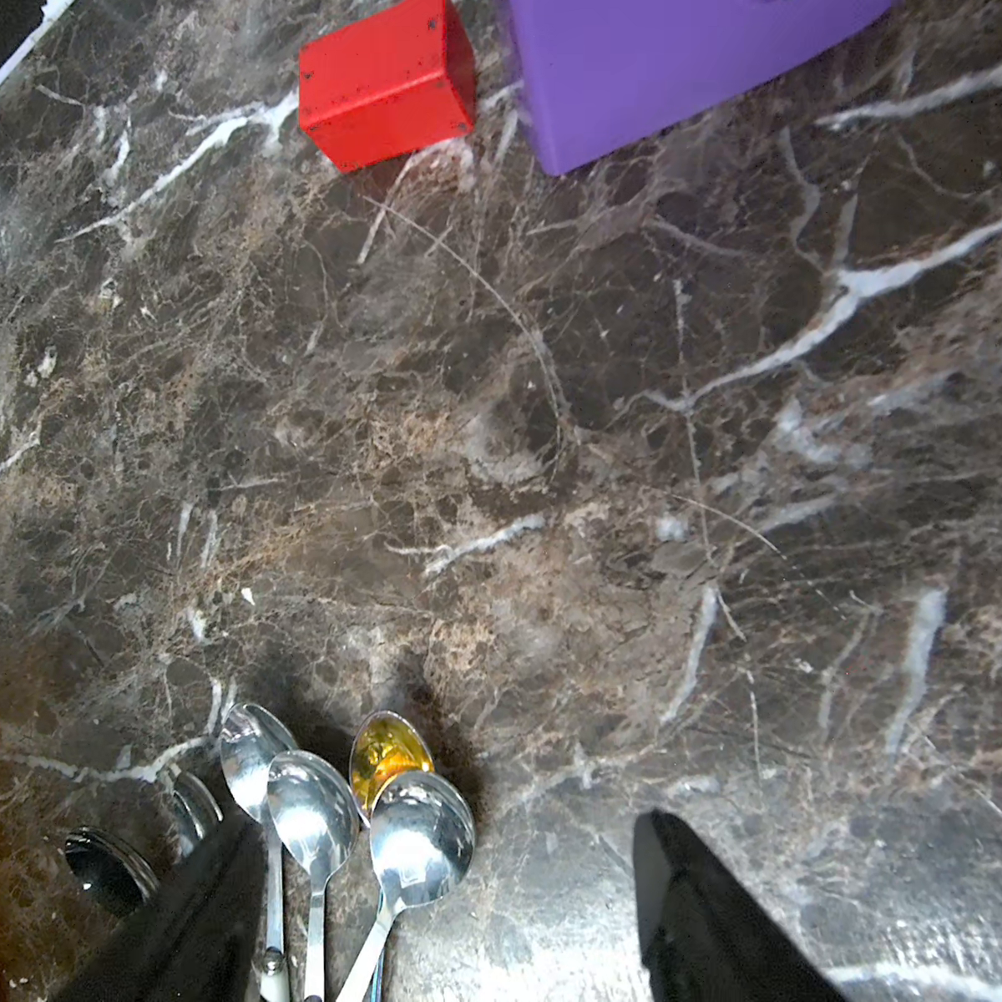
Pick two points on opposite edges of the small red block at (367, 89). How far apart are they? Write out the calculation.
Real size ~ 6.5 cm
Edges: (298, 112), (473, 55)
Size in pixels = sqrt((473 - 298)**2 + (112 - 55)**2) = 184 px
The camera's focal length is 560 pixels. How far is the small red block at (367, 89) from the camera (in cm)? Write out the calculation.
Distance from the camera = focal length * real size / size in pixels = 560 * 6.5 / 184 = 19.8 cm
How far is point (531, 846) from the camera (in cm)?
18.8
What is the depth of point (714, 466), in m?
0.172
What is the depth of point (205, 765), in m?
0.245
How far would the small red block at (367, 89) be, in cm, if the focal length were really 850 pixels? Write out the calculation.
Distance from the camera = focal length * real size / size in pixels = 850 * 6.5 / 184 = 30.0 cm
